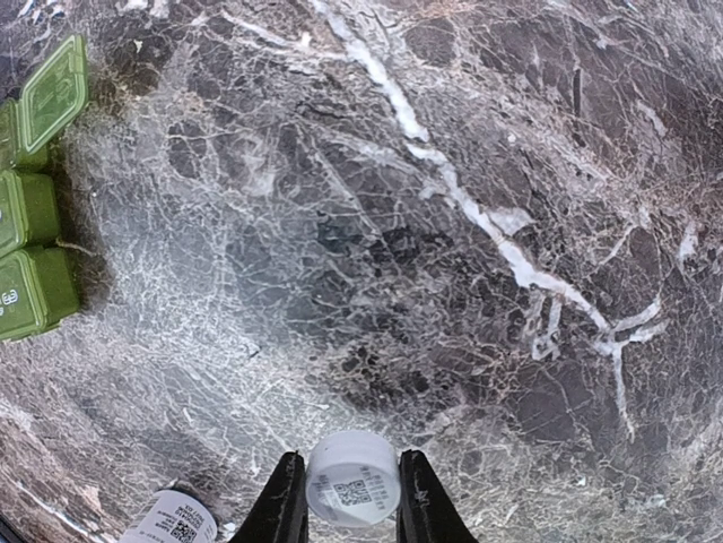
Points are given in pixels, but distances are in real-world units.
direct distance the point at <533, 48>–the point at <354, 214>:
80 mm
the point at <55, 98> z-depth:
90 mm
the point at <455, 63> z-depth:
103 mm
